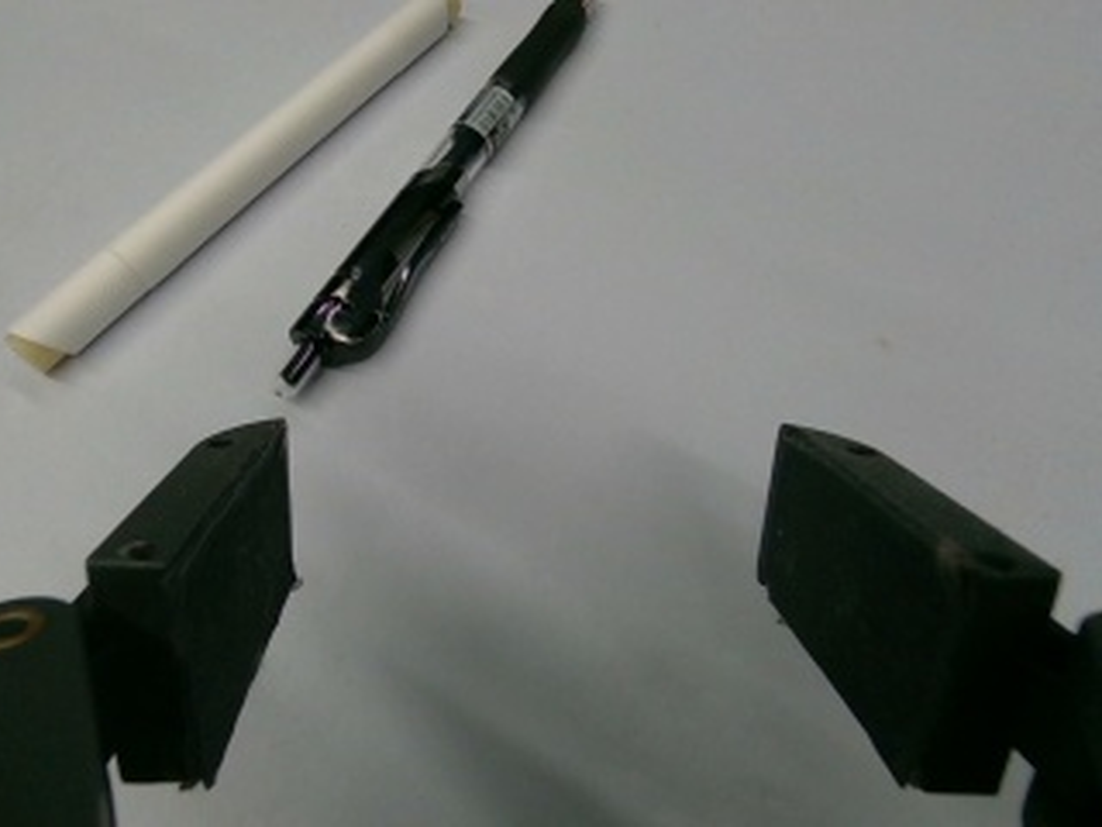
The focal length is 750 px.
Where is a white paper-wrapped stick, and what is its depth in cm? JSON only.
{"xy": [242, 184], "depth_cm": 17.4}
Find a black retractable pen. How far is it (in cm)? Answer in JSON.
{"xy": [442, 198], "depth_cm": 16.6}
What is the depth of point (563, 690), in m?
0.122
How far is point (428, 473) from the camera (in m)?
0.142
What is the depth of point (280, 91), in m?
0.200
